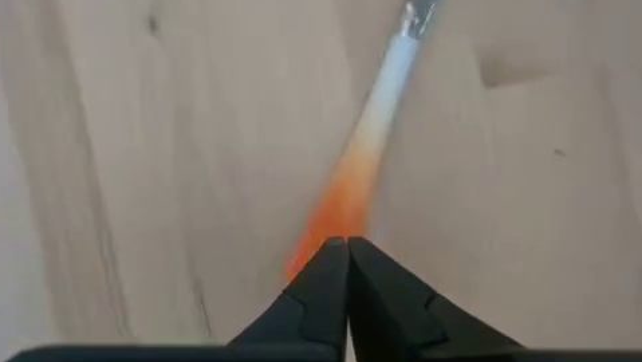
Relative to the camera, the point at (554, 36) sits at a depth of 6 inches.
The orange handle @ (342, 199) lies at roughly 6 inches from the camera.
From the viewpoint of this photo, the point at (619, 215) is 6 inches away.
